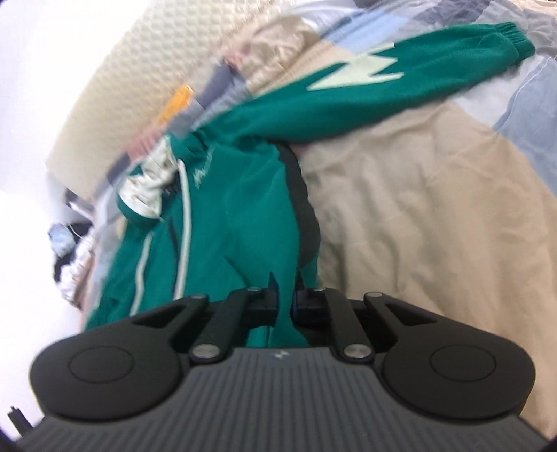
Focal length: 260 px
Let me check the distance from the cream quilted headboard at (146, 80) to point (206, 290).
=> 98.5 cm
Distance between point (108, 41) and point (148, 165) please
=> 80.2 cm
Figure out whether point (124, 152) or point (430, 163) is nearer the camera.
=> Point (430, 163)
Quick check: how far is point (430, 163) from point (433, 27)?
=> 34.1 cm
